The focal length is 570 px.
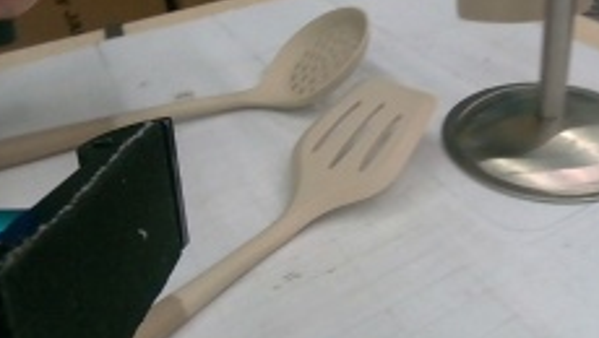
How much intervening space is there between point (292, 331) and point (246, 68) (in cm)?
30.0

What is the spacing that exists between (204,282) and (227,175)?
0.10 meters

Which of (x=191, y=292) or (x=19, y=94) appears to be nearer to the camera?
(x=191, y=292)

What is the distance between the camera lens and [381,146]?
343 mm

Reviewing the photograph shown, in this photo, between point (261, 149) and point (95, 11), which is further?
point (95, 11)

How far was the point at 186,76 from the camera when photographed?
1.735ft

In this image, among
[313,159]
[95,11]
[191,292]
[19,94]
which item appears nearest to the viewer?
[191,292]

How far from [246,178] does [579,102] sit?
9.69 inches

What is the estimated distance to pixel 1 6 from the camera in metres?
0.42

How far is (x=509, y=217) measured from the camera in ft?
1.05

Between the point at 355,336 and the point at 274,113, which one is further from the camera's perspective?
the point at 274,113

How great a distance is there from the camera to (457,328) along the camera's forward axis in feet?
0.88

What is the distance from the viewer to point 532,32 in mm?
519

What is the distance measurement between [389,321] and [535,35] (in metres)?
0.36

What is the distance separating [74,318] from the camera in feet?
0.23

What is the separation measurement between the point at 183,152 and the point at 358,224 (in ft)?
0.51

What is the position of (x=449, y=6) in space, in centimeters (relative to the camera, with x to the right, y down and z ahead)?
(16.5, -18.0, 59.7)

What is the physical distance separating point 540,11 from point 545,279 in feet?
0.64

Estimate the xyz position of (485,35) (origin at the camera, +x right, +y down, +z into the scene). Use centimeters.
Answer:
(18.1, -13.1, 52.4)

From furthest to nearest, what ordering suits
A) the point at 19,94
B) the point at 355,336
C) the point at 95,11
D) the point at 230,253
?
the point at 95,11 > the point at 19,94 > the point at 230,253 > the point at 355,336

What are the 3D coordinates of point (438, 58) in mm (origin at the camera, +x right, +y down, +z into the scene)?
(126, -100, 495)

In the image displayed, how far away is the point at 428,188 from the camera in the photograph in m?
0.35

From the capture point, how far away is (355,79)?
0.48 m
